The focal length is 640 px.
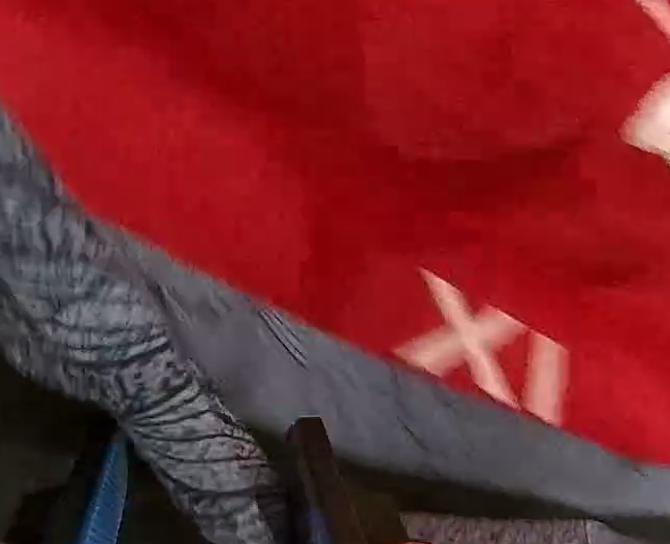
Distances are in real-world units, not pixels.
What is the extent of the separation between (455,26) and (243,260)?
120 mm

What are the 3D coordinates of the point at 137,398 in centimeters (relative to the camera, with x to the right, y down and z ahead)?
(-3.6, 2.4, 11.1)

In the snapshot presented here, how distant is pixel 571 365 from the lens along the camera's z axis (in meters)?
0.341

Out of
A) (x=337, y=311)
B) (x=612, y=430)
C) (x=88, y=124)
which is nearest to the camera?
(x=88, y=124)

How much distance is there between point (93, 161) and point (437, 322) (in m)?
0.173

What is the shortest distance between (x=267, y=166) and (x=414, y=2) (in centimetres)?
9.2

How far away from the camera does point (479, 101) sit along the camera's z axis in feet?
0.790

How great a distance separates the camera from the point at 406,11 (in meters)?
0.213

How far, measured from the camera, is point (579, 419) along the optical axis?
0.332 m

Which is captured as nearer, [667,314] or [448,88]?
[448,88]

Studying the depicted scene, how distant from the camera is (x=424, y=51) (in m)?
0.225

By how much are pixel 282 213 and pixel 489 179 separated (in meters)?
0.093

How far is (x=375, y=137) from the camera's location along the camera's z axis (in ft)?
0.849

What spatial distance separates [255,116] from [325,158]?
3.6 centimetres

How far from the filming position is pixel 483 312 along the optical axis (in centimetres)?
31.5

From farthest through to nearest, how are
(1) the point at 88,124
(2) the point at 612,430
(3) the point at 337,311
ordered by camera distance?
(2) the point at 612,430 → (3) the point at 337,311 → (1) the point at 88,124

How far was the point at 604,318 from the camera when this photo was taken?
35.4cm

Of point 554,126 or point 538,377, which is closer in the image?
point 554,126

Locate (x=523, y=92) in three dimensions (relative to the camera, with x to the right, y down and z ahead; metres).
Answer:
(0.076, -0.069, 0.235)

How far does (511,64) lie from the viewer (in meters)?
0.227

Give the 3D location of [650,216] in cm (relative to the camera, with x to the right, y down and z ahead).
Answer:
(15.4, -2.6, 27.9)

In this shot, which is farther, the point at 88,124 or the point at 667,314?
the point at 667,314

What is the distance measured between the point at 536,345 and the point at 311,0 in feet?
0.697
